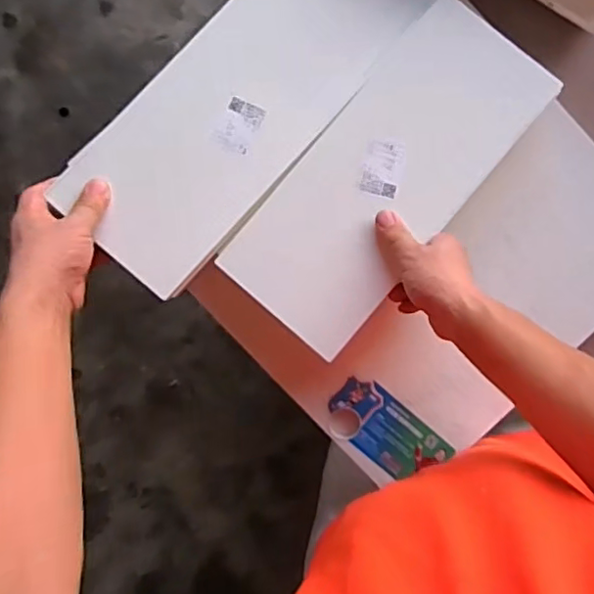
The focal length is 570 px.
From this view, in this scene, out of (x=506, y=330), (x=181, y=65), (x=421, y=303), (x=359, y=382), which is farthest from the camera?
(x=359, y=382)

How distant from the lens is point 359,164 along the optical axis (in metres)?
0.566

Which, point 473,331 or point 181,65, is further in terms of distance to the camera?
point 181,65

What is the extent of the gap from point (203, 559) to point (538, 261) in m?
1.329

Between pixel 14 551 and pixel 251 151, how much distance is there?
37.6 centimetres

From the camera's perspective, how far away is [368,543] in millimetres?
429

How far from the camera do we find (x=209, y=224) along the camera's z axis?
0.610 meters

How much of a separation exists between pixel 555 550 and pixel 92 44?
1.512 metres

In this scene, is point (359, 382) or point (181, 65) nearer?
point (181, 65)

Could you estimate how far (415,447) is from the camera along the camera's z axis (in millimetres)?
657

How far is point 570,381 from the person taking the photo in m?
0.411

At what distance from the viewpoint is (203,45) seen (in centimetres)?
57.8

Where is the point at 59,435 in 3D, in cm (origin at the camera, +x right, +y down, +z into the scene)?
(-17.3, 10.2, 48.5)

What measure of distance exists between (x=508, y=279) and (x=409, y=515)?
0.301 m

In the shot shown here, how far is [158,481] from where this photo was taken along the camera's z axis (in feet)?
5.161

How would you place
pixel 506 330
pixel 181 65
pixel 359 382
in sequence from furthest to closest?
pixel 359 382 > pixel 181 65 > pixel 506 330

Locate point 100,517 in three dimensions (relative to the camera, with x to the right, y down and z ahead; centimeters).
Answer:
(-47.7, 55.1, 163.1)

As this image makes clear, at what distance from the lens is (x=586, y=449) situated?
1.350 feet

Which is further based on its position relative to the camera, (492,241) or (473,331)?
(492,241)

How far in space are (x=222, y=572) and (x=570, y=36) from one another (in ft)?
5.031

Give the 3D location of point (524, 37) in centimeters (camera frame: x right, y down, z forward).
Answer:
(28.2, -32.2, 64.8)

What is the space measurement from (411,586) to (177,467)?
1282 mm

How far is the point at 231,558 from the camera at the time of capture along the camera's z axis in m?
1.615
